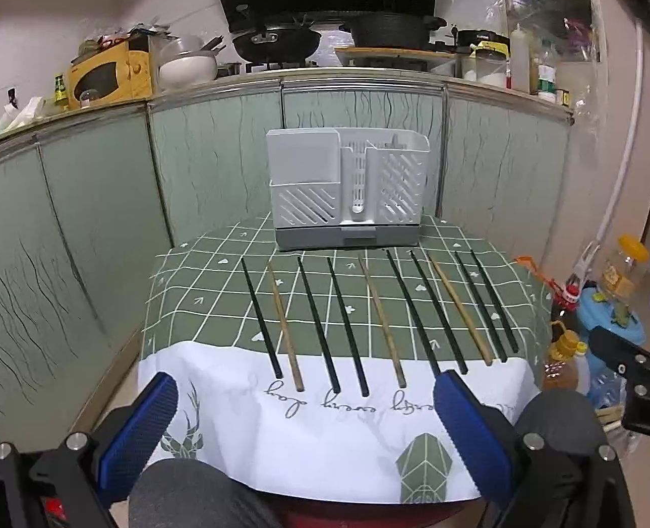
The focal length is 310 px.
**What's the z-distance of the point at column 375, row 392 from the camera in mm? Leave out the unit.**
266

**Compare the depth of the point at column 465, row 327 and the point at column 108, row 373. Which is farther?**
point at column 108, row 373

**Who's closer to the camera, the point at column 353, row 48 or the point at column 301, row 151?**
point at column 301, row 151

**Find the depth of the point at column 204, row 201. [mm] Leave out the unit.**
952

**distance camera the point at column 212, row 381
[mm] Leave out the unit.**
271

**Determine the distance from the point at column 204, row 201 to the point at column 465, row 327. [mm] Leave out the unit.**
877

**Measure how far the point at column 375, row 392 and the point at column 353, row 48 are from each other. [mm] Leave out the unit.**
983

